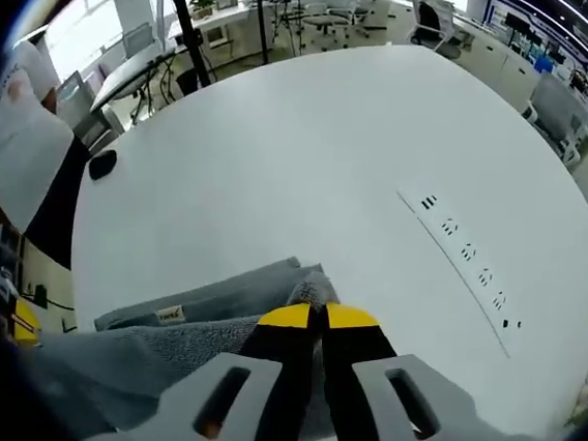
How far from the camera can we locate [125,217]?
10.86 inches

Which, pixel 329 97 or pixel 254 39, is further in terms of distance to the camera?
pixel 254 39

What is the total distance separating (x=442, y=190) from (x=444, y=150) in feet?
0.287

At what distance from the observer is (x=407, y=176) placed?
25.9 centimetres

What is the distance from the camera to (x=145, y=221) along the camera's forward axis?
0.269 metres

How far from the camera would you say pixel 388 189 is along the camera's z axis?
0.830 ft

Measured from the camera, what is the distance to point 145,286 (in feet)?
0.737

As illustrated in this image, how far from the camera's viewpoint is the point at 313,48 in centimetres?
199.8

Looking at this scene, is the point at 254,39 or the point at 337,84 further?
the point at 254,39

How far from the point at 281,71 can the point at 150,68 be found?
1.065 ft

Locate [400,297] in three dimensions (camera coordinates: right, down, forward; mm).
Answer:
(107, 81, 195)

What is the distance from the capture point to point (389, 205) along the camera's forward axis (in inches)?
9.56

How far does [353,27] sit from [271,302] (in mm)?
3767

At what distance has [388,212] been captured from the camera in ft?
0.784

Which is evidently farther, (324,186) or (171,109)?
(171,109)

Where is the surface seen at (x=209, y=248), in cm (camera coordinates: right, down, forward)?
(-9.9, 3.4, 24.1)

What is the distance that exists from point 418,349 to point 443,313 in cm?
4.8
